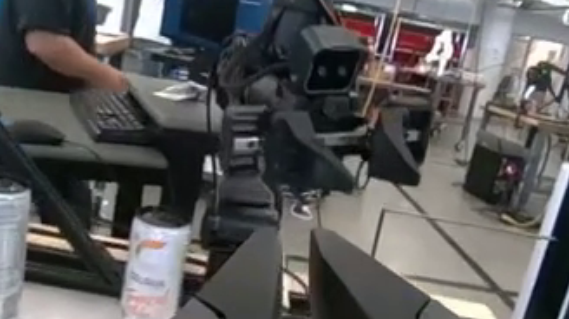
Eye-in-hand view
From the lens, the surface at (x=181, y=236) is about fifty-three centimetres away.
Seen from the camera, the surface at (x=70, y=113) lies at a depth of one hundred twenty-seven centimetres.
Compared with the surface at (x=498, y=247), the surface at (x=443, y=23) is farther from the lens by eighty-eight centimetres.
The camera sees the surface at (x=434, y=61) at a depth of five hundred centimetres.
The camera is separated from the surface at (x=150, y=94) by one hundred thirty-nine centimetres.
